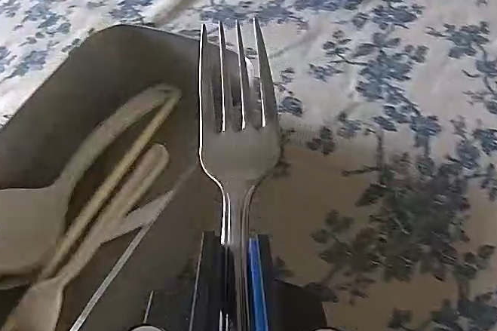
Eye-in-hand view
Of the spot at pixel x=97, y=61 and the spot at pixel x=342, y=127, the spot at pixel x=342, y=127 is lower.
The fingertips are 3.8 inches off the table.
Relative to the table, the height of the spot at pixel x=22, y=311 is 0.6 inches.
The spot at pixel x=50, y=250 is 0.6 inches above the table.
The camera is 8.6 inches above the table.
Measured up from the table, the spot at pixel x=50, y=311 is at 0.6 inches.
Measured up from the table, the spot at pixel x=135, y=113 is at 0.6 inches.
